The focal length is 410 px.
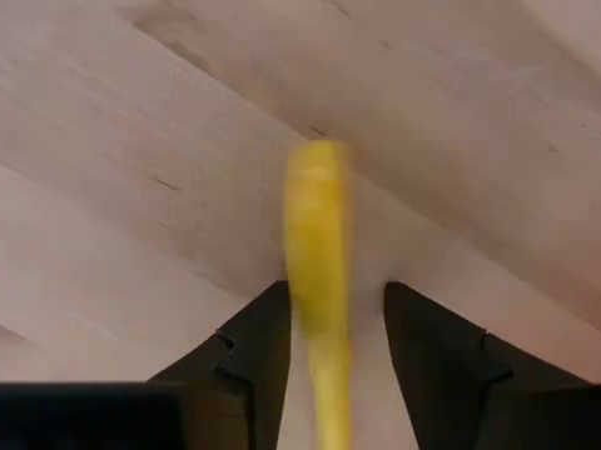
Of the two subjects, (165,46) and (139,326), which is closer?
(165,46)

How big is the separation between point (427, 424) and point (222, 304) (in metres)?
0.053

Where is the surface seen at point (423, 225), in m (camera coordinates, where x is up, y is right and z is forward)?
(0.000, 0.028, 0.092)

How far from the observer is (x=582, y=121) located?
0.274ft

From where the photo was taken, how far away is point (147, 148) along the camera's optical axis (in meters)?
0.088

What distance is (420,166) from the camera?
0.088 m

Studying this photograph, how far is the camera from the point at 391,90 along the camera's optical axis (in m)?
0.083

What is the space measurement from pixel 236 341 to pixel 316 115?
0.156 ft

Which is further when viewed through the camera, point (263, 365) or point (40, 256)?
point (40, 256)

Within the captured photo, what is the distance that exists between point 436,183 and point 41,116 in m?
0.086

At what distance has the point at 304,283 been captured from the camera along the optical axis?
3.67 inches

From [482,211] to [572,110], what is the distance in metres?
0.027

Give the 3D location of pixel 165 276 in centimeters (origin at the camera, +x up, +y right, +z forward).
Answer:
(-1.3, -3.3, 9.9)

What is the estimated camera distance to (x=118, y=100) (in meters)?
0.085

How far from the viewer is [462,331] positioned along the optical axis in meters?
0.075

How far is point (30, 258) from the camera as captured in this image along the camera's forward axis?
9.9 centimetres

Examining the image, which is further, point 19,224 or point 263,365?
point 19,224

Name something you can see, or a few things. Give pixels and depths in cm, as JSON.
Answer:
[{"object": "yellow stick", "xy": [318, 251], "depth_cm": 9.0}]
